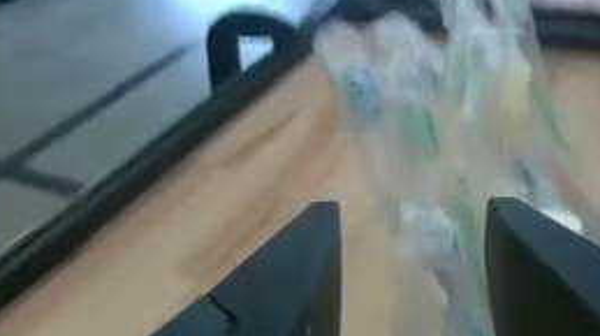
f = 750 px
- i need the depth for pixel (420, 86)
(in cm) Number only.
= 28.5
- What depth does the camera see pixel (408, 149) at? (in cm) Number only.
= 28.7
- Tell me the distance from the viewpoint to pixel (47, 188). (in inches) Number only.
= 85.5
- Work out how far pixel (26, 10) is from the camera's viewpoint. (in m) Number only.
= 3.467
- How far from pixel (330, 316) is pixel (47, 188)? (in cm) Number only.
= 220.1
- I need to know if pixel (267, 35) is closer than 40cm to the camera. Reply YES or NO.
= NO
